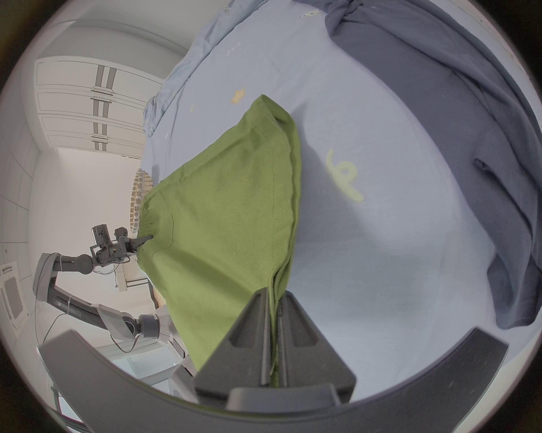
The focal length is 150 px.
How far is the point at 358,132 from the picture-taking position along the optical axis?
0.10 meters

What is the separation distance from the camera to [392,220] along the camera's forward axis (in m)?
0.09

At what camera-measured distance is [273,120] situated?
0.13 metres

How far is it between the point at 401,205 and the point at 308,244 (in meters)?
0.09

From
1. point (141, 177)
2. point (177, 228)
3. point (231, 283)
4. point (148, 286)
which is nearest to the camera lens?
point (231, 283)

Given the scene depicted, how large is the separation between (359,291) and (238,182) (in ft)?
0.54

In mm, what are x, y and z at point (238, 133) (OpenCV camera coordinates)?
(-40, -104, 165)

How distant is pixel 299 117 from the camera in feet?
0.46

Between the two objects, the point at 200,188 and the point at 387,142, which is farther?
the point at 200,188

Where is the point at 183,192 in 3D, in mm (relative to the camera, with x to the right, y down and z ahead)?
(-170, -46, 255)

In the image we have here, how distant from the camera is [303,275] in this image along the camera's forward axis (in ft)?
0.43

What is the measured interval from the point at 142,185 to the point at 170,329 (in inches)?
19.73

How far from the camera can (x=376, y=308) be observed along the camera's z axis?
0.09m

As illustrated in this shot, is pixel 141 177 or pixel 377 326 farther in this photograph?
pixel 141 177

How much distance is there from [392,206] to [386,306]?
0.08m

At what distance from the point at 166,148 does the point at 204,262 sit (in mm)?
487

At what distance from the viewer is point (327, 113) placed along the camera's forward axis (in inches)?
4.78

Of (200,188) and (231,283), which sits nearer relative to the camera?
(231,283)

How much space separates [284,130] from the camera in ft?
0.45

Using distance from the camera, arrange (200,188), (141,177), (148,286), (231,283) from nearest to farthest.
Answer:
1. (231,283)
2. (200,188)
3. (141,177)
4. (148,286)

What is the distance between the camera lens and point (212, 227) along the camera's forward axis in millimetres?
194

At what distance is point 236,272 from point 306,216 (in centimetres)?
10.4

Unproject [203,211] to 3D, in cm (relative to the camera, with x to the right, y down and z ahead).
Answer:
(-10.1, -0.8, 20.9)
